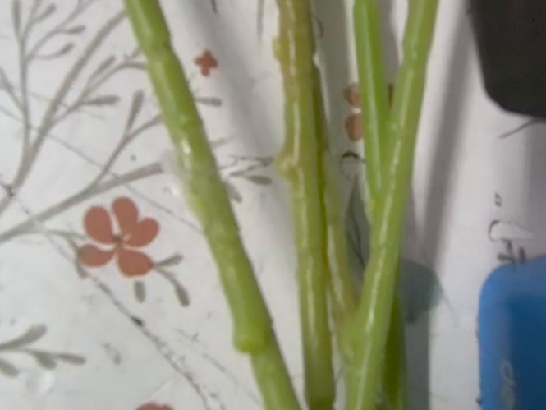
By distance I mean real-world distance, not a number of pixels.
Measured point to point, the spot at pixel [424, 127] and the spot at pixel [156, 237] are 5 centimetres apart.
In camera coordinates, the spot at pixel [141, 151] has a depth of 10 centimetres.
The camera is separated from the spot at pixel [328, 133] by 11 centimetres.
distance from the spot at pixel [141, 151] to the spot at pixel [328, 133] is roughly 3 centimetres
The depth of the spot at pixel [537, 406] is 9 centimetres.
